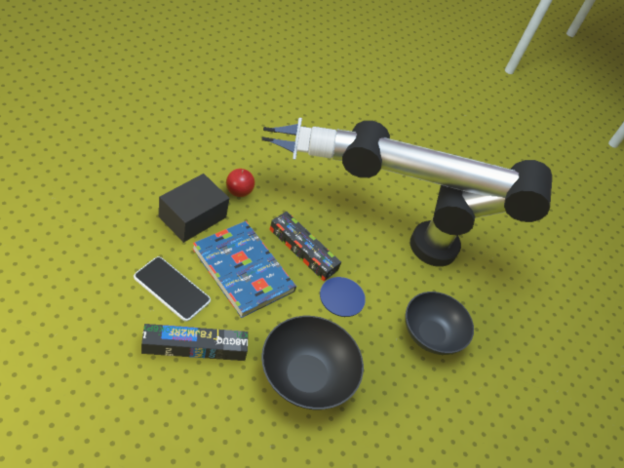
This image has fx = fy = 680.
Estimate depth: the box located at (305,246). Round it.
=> 1.5 m
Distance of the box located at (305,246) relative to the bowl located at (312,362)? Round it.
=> 0.3 m
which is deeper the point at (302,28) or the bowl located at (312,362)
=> The point at (302,28)
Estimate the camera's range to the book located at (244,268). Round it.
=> 1.4 m
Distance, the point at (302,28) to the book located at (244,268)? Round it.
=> 0.9 m
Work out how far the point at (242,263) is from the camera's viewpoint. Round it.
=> 1.4 m
